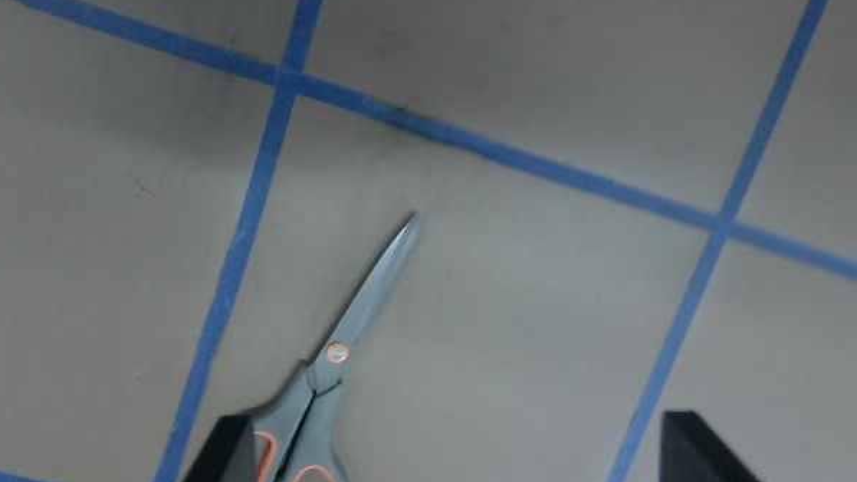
how far do the fingers have to go forward to get to the scissors at (292, 425)
A rough figure will do.

Roughly 18 cm

How much left-right adjustment before the fingers are lined up with the scissors at (292, 425)? A rough figure will do.

Left: 7 cm

